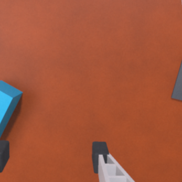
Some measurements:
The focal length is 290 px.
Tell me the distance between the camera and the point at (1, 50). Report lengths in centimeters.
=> 30.6
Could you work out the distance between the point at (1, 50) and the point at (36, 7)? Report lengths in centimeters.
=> 6.0
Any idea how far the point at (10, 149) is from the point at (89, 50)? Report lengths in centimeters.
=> 14.2
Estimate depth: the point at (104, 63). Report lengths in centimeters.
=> 29.8
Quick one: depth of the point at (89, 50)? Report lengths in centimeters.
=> 29.7
